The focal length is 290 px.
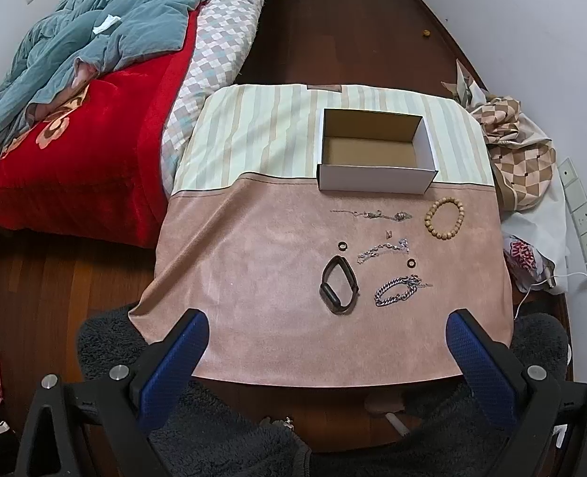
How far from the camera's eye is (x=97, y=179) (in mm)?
515

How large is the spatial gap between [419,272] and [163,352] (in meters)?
0.390

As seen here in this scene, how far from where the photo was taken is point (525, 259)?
0.648m

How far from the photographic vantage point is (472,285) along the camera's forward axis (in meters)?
0.384

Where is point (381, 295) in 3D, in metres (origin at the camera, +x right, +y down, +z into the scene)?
(0.124, 0.082, 0.394)

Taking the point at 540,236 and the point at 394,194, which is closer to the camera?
the point at 394,194

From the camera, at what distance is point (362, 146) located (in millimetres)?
491

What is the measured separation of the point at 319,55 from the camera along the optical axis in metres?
1.306

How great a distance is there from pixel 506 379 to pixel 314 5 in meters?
2.273

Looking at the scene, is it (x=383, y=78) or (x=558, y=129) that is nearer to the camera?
(x=558, y=129)

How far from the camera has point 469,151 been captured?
1.557 feet

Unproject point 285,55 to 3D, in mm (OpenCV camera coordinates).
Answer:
(-69, -963, 1317)

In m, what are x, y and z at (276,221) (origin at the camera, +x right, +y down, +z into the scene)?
(-0.027, -0.025, 0.448)

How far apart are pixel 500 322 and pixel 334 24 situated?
6.025 ft

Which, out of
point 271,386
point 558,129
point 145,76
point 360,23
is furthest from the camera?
point 360,23

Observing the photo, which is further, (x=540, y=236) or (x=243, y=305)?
(x=540, y=236)

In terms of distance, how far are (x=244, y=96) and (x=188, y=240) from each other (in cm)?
34.0

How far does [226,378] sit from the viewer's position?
14.32 inches

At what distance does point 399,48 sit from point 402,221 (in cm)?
143.4

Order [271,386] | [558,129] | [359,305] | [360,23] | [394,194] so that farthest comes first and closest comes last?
[360,23] > [558,129] > [394,194] > [359,305] > [271,386]

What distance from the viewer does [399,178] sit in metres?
0.410

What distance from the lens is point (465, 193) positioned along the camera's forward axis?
1.454 feet

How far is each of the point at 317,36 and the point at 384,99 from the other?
1234 millimetres
